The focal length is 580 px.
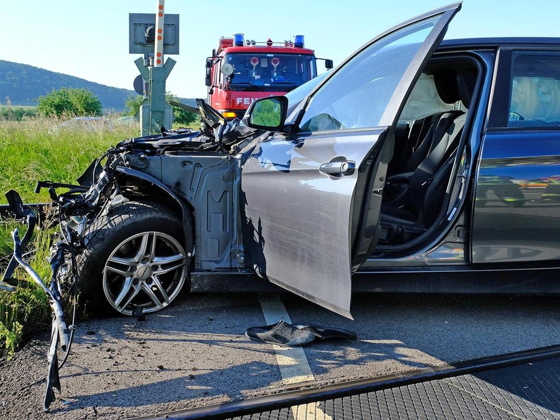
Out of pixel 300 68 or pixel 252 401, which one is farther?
pixel 300 68

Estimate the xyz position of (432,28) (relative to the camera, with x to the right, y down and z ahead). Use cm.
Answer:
(76, -91, 290)

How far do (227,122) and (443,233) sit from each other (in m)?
1.71

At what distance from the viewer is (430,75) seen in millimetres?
4458

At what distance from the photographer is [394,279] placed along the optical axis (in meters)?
3.53

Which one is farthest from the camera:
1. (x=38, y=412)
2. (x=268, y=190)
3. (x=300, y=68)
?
(x=300, y=68)

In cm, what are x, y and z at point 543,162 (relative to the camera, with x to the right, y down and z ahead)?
(156, -28, 346)

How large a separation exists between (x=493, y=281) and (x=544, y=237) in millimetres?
403

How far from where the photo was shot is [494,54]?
12.0 feet

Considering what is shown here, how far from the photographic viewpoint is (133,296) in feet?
12.2

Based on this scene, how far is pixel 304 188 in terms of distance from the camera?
3.10 meters

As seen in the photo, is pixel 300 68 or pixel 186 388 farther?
pixel 300 68

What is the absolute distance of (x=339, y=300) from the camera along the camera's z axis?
286 cm

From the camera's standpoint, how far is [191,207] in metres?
3.69

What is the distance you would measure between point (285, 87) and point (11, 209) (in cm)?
1053

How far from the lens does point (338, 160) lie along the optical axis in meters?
2.94

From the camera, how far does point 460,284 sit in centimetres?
356

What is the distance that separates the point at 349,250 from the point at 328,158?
0.53 meters

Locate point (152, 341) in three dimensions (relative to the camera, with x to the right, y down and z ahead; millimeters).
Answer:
(-759, 780, 3447)

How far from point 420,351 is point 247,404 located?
1.20 m

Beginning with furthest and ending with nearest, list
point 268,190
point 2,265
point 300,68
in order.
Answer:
point 300,68 → point 2,265 → point 268,190

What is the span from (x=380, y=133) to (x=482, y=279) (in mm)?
1324

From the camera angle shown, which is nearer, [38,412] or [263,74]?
[38,412]
